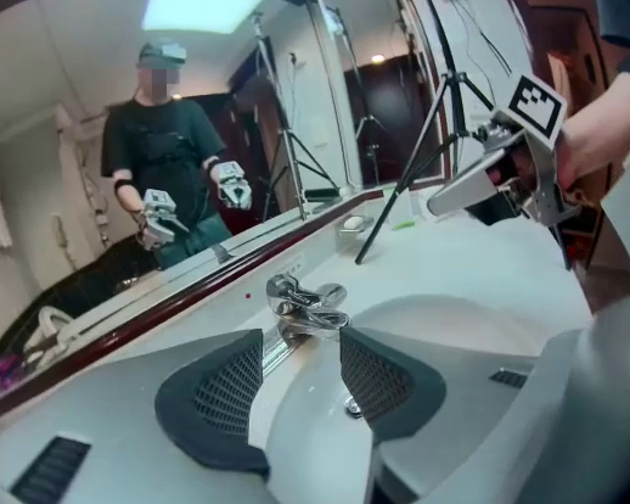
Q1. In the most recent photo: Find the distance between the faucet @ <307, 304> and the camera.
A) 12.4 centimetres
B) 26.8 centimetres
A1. B

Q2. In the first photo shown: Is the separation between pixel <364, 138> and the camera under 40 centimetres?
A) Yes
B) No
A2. B

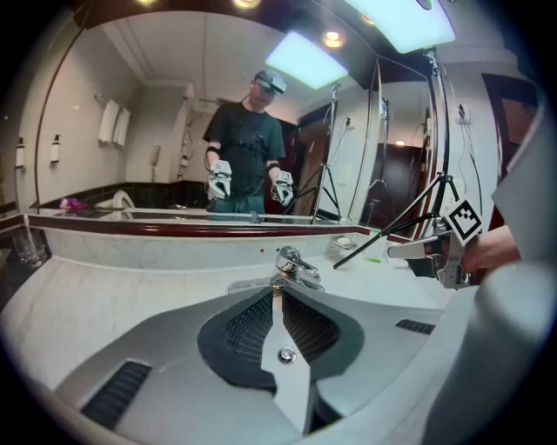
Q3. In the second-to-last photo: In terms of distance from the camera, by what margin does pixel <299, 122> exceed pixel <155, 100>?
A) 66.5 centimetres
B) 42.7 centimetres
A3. B

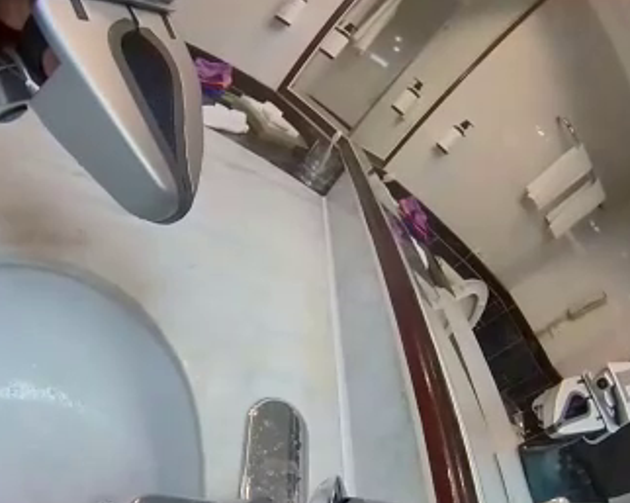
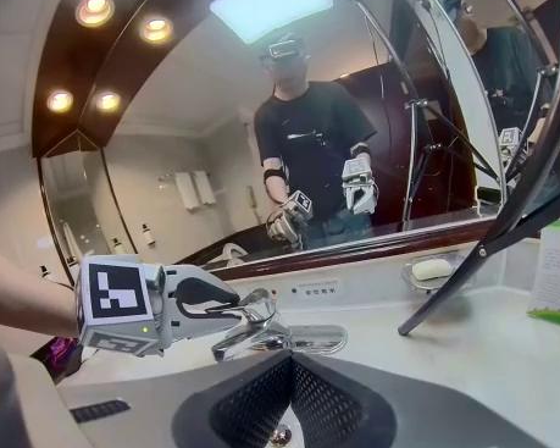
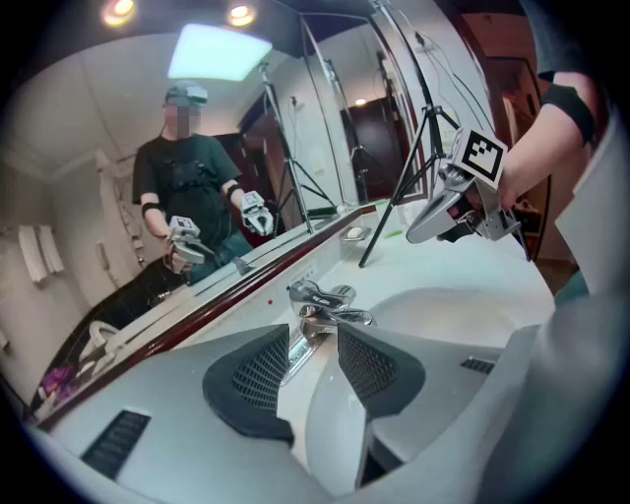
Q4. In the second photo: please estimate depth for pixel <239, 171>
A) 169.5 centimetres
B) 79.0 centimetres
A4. B

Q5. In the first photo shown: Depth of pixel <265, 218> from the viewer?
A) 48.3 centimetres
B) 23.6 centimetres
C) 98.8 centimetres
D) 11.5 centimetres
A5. C

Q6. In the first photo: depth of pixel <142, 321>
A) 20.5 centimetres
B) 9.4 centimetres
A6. A

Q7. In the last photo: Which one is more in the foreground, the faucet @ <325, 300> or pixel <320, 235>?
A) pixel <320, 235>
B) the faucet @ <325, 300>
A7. B

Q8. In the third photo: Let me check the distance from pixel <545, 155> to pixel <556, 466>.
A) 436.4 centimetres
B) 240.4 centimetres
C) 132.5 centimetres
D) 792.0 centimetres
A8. C

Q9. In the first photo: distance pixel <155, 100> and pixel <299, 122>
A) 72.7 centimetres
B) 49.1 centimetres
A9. A

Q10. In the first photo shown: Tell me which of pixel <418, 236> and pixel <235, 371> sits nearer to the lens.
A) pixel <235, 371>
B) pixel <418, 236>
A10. A

